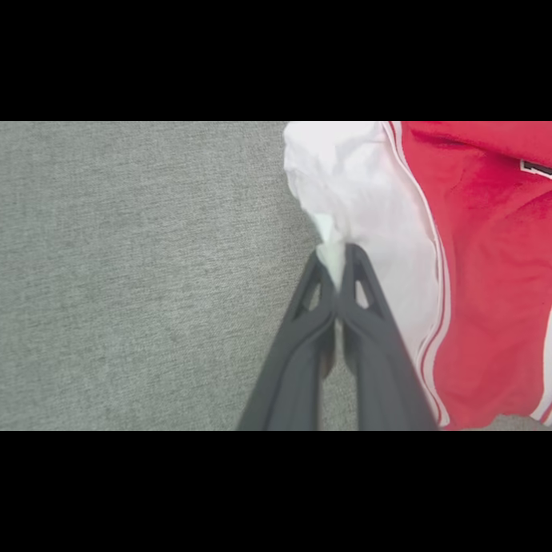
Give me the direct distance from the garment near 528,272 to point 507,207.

I'd say 1.6 inches.

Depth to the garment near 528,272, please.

Close to 8.0 inches.

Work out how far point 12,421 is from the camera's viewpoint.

Point 12,421 sits about 7.8 inches away.

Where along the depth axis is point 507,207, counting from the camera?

It's roughly 8.2 inches from the lens.

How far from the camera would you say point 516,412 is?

Close to 7.6 inches.

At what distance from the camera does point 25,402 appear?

About 7.9 inches from the camera.

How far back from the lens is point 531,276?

8.0 inches or so.

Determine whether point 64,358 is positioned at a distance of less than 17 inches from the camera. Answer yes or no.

yes

